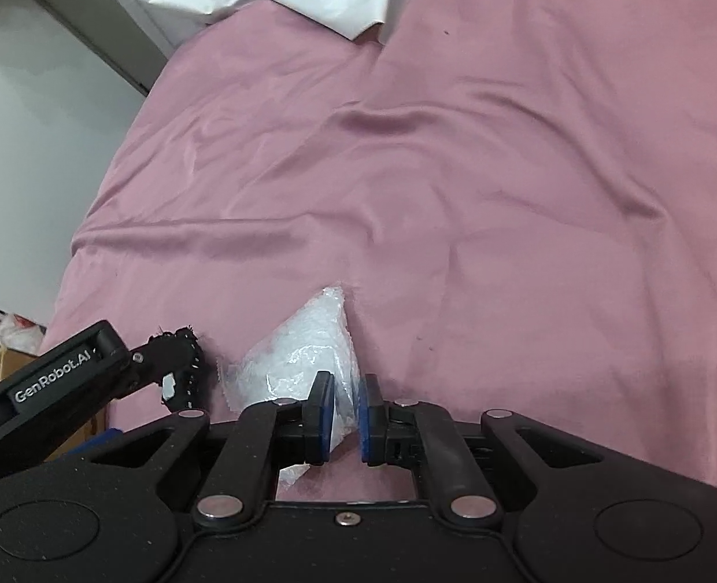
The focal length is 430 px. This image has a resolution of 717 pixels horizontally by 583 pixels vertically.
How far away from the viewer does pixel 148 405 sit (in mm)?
259

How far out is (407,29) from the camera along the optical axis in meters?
0.262

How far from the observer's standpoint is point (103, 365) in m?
0.131

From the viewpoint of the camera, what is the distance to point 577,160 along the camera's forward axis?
16.9cm

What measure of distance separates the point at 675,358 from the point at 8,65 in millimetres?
1594

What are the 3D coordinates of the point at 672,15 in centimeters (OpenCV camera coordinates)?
(19.0, -16.2, 16.6)

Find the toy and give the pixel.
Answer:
(182,360)

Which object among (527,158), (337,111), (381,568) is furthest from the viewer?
(337,111)

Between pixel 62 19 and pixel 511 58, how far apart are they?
1.551 m

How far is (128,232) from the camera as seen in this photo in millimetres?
336

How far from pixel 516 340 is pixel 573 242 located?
0.154 ft

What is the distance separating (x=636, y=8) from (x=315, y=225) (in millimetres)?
242

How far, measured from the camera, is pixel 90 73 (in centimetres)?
114.5

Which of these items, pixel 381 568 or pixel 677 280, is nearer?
pixel 381 568

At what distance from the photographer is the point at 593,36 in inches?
7.32

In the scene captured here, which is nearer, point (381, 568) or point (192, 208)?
point (381, 568)

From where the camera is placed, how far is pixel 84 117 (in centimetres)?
116.2

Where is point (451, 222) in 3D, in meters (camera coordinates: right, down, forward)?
(0.043, -0.032, 0.196)
